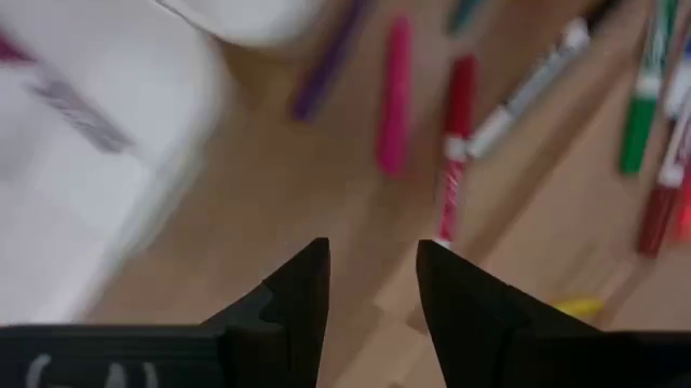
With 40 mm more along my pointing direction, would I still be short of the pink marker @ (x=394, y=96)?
yep

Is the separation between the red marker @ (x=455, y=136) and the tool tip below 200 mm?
yep

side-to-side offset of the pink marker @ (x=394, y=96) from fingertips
right 15 mm

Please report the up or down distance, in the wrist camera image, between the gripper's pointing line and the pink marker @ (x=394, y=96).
up 42 mm

